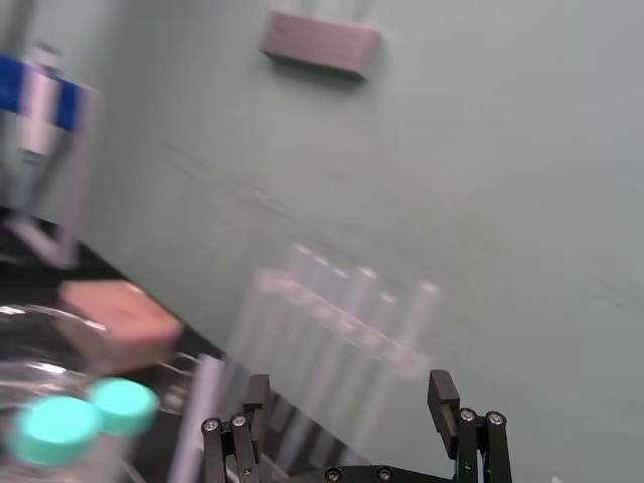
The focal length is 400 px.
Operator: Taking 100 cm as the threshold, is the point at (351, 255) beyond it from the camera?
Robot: No
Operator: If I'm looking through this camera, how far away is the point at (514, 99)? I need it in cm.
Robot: 64.3 cm
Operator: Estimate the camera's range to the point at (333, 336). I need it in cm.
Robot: 32.5 cm
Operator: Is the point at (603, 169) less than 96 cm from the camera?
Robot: Yes
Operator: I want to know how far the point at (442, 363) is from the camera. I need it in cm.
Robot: 67.7 cm
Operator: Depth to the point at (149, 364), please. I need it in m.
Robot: 0.472 m
